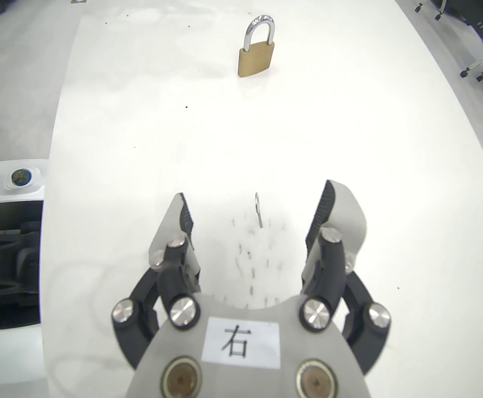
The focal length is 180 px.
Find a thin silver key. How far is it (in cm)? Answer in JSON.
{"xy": [258, 213], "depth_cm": 17.3}
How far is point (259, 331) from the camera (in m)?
0.053
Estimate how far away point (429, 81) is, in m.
0.271
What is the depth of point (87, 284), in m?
0.140
